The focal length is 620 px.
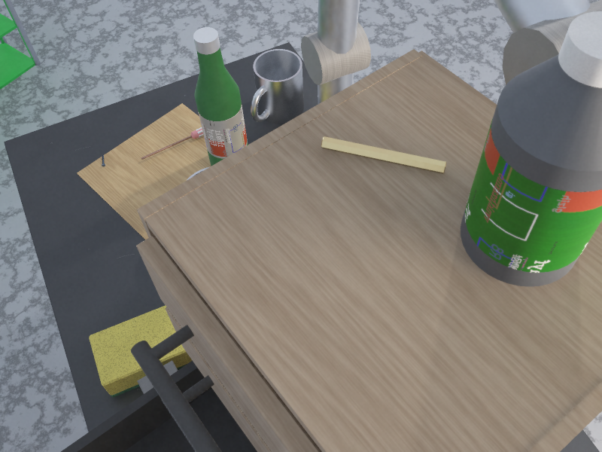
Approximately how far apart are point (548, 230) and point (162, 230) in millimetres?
211

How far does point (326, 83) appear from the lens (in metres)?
0.816

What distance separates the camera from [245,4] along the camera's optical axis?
218.3cm

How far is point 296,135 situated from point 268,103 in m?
0.565

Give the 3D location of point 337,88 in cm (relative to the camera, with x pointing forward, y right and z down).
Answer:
(81.8, 4.8, -18.1)

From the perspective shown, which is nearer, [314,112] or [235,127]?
[314,112]

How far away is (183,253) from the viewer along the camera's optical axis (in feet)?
1.162

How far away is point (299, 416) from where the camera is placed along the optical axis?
0.980 ft

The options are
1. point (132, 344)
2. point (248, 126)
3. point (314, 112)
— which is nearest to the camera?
point (314, 112)

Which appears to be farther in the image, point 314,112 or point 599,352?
point 314,112

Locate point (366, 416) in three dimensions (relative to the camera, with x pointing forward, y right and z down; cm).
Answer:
(29.7, 3.1, 9.1)

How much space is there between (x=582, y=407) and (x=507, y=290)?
0.223ft

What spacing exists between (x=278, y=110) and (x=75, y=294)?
400 millimetres

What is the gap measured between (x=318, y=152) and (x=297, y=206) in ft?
0.146

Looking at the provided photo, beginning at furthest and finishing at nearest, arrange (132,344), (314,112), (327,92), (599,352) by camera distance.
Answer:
(327,92) → (132,344) → (314,112) → (599,352)

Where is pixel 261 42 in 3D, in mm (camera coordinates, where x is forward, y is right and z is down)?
(2063, -131, -608)

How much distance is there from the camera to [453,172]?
38.1cm

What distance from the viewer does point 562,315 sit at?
12.75 inches

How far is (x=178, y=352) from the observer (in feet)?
2.370

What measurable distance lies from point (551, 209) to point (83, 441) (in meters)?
0.386

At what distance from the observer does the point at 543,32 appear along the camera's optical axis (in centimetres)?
38.7

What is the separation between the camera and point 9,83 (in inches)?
78.36

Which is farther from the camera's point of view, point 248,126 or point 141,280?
point 248,126
